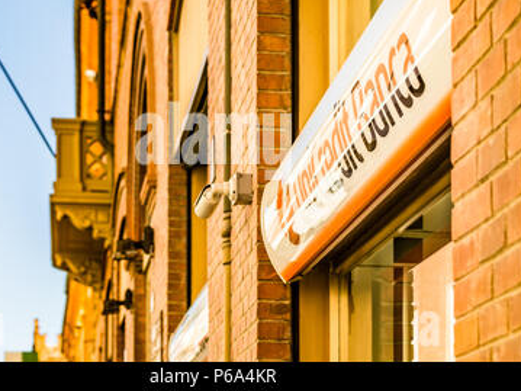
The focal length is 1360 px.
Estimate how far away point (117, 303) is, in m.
15.008
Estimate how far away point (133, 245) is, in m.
12.086
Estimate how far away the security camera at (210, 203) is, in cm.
628.9
